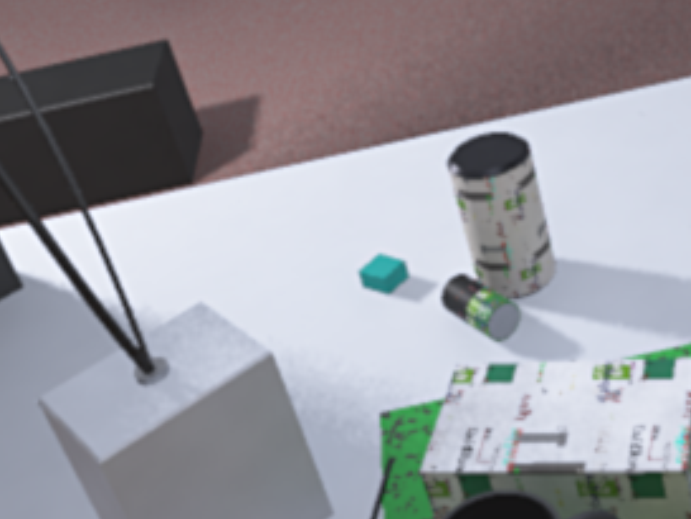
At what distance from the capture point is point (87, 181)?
281.2 cm

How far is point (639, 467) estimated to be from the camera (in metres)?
0.762

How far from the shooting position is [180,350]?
2.725 ft

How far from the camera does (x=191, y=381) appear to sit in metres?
0.801

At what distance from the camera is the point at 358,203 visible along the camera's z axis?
1.216 meters

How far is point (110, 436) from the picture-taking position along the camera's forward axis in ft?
2.550

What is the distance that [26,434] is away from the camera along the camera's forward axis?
3.464 ft

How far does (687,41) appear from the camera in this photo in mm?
2779

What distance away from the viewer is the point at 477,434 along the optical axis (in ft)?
2.712
